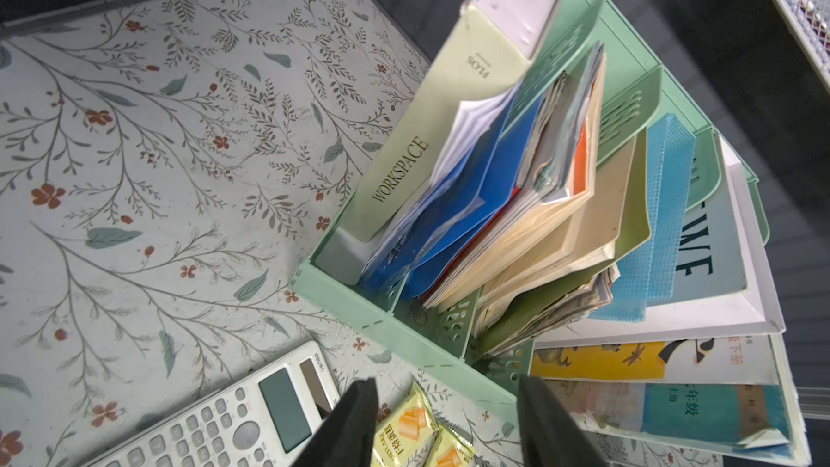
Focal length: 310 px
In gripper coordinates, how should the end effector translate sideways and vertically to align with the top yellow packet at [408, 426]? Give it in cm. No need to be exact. To line the gripper up with the top yellow packet at [408, 426] in its own frame, it should move 3 centimeters left and 23 centimeters down.
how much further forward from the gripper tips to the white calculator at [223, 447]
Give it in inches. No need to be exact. The remaining forward travel before the fingers are even with the white calculator at [223, 447] is 3 inches.
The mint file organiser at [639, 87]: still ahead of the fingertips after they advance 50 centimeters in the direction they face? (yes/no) No
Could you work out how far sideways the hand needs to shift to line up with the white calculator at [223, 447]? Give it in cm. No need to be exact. The side offset from the fingertips to the white calculator at [223, 447] works out to 17 centimeters left.
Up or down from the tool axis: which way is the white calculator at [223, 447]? To aim directly at the white calculator at [223, 447], the end effector must shift, in its own frame, down.
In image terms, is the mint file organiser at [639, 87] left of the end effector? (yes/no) No
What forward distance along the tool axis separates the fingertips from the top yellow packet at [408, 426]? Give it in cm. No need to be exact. Along the tool axis, the top yellow packet at [408, 426] sits beyond the tool tip by 13 centimeters.
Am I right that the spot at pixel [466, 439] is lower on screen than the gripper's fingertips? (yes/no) Yes.
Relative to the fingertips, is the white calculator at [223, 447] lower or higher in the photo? In the photo, the white calculator at [223, 447] appears lower than the fingertips.
